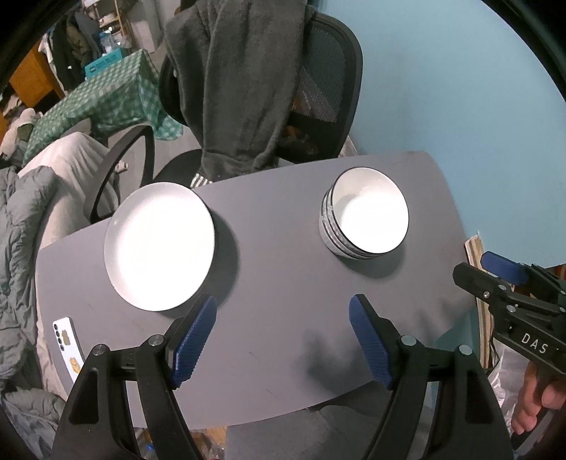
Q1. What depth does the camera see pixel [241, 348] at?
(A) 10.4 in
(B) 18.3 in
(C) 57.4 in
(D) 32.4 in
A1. (A) 10.4 in

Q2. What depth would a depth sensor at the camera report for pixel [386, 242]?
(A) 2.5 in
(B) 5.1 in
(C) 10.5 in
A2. (C) 10.5 in

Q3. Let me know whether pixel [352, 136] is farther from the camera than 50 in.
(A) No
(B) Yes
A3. (A) No

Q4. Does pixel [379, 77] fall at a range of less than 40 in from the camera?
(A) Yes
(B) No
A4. (A) Yes

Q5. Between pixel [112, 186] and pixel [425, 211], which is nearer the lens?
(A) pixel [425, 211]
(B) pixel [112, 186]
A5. (A) pixel [425, 211]

